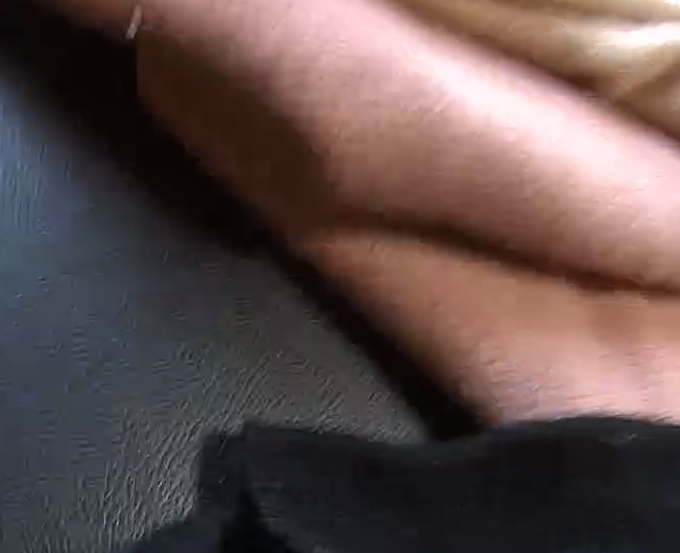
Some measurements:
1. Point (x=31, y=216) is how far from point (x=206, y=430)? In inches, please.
around 2.9 inches
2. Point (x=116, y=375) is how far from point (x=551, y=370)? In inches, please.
around 4.0 inches
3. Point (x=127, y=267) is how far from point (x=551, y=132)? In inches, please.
around 4.4 inches
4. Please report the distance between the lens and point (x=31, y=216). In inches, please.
around 5.9 inches
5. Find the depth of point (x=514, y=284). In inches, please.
around 6.0 inches
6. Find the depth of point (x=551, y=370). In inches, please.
around 5.5 inches
